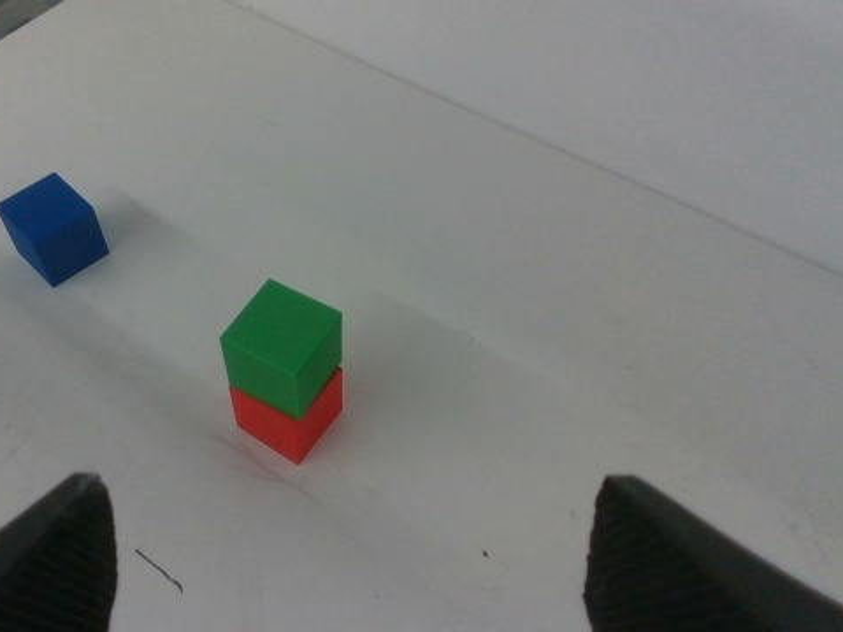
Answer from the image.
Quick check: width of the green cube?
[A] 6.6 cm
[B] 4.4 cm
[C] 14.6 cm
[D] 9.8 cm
[A] 6.6 cm

